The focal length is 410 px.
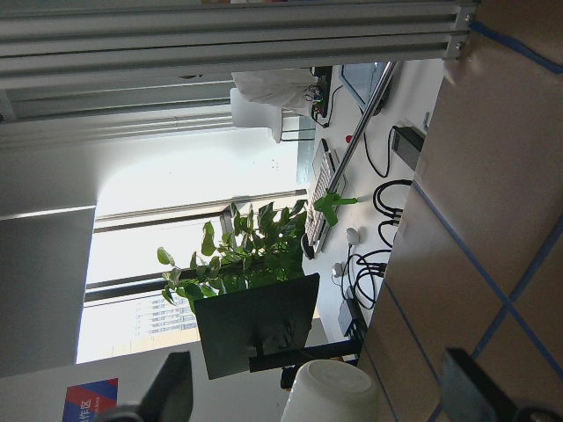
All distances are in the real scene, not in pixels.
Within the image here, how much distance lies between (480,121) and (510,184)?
8.3cm

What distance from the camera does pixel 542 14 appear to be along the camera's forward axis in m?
0.374

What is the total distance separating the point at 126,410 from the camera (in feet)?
0.377

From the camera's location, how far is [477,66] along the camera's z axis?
0.465m

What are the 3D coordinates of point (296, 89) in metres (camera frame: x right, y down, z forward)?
(0.050, -0.451, 1.515)

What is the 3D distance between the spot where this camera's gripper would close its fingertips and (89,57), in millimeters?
362

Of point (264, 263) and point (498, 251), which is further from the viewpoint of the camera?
point (264, 263)

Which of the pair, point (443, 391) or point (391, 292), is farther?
point (391, 292)

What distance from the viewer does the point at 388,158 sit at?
0.872m

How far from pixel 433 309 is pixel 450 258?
0.109m

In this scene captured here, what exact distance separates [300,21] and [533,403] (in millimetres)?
486

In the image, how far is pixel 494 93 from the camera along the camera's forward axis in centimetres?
44.6

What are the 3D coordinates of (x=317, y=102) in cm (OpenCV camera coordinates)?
(10.0, -32.3, 121.8)

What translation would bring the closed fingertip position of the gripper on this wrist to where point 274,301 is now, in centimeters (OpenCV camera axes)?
(-3.3, 17.4, 88.3)

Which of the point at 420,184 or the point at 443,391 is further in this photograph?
the point at 420,184

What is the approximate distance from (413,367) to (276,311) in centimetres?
43.0

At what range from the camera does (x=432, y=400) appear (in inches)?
26.61

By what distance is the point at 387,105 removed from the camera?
845 mm

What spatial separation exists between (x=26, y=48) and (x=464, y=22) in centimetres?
44.6

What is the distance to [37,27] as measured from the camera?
0.365 meters

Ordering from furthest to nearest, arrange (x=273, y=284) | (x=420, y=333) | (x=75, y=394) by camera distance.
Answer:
(x=75, y=394) > (x=273, y=284) > (x=420, y=333)

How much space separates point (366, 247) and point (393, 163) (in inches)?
11.36

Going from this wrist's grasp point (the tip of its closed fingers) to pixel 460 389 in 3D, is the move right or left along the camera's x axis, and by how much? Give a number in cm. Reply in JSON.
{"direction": "right", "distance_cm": 4.4}

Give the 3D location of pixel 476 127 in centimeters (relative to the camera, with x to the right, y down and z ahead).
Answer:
(22.8, -9.8, 48.2)

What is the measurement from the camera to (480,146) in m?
0.480

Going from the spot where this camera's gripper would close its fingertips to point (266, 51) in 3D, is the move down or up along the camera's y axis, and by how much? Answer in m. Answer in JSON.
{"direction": "up", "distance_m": 0.223}

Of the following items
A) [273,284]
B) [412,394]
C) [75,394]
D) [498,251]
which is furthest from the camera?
[75,394]
